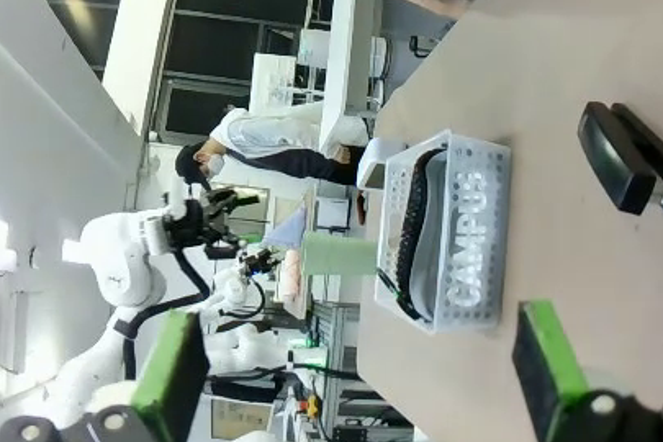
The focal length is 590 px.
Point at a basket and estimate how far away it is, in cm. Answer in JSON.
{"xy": [475, 218], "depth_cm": 60.1}
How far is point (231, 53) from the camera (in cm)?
598.7
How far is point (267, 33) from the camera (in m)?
6.076
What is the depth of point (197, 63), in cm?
591.7
